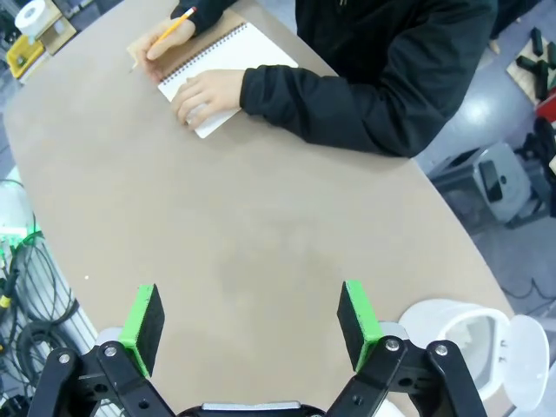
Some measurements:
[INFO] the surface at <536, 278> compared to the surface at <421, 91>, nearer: the surface at <421, 91>
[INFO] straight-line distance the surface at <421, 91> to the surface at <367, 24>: 5.6 inches
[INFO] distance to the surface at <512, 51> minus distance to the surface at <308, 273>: 41.1 inches
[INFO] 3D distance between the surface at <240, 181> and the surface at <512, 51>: 87.0 inches
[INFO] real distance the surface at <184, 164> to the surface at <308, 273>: 10.1 inches
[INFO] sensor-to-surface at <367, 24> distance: 16.2 inches
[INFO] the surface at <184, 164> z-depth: 19.1 inches
